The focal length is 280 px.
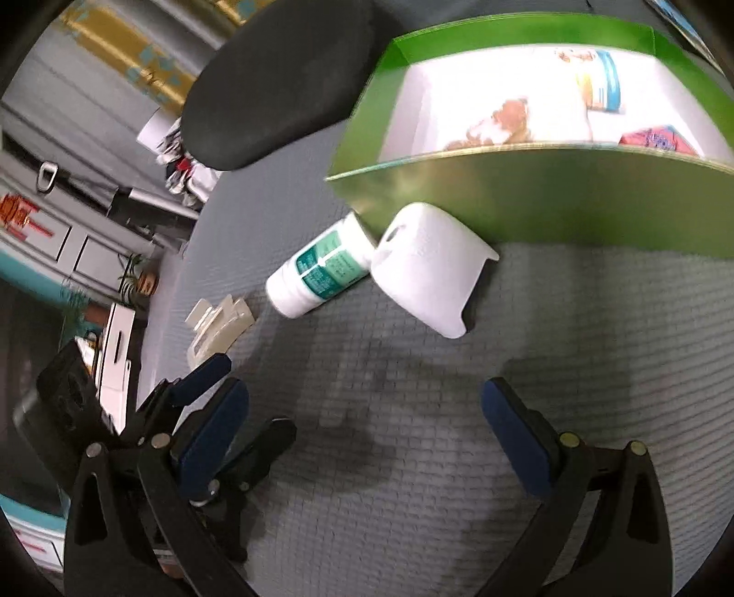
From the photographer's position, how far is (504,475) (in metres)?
0.103

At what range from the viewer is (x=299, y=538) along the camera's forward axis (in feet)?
0.451

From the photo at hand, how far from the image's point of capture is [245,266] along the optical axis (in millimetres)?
277

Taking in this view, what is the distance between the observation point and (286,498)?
15.5cm

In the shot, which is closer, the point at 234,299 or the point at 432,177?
the point at 432,177

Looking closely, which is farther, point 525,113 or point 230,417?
point 525,113

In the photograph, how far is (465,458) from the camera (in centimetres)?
11.7

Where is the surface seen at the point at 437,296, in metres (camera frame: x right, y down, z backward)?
(0.030, -0.002, -0.120)

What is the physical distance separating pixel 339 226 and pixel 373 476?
0.483ft

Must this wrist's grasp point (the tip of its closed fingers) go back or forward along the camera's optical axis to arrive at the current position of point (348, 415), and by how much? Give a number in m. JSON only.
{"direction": "forward", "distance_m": 0.030}

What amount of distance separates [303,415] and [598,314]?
187mm

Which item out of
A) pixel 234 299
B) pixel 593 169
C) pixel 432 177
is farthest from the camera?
pixel 234 299

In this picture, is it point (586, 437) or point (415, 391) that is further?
point (415, 391)

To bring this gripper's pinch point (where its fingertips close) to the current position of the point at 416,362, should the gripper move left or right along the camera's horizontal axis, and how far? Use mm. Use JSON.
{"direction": "right", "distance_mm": 25}

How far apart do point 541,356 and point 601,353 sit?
33 mm

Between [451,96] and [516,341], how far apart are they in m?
0.233

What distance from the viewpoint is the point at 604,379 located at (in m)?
0.094

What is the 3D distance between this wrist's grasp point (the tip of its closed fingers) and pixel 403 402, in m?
0.030

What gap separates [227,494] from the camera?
0.281ft

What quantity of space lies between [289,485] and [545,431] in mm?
166

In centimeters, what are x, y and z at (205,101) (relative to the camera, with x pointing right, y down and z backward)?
(-26.5, -32.3, -31.3)

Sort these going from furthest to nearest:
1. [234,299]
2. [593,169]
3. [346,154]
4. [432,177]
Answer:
[234,299]
[346,154]
[432,177]
[593,169]

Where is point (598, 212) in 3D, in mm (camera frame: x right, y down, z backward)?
(106, -40, -93)

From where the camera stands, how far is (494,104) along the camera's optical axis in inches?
7.13

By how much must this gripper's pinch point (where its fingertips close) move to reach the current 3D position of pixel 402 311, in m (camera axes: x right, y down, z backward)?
(0.019, -0.030, -0.037)

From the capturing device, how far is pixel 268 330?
22.2cm

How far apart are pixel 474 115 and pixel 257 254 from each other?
246mm
